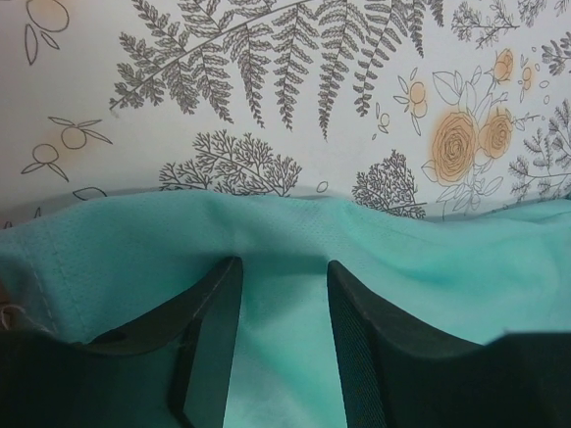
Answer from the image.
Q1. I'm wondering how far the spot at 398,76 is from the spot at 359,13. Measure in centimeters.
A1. Around 3.5 cm, point to point.

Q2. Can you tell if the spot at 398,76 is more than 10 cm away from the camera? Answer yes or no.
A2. yes

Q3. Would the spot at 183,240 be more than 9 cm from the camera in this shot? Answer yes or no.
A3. yes

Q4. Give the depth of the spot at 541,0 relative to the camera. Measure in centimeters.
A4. About 22.3 cm from the camera.

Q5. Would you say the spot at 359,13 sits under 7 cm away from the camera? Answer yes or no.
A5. no

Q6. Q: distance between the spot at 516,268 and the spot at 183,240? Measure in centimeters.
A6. That's roughly 23.2 cm.

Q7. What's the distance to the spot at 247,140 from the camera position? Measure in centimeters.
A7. 14.4 cm or so.

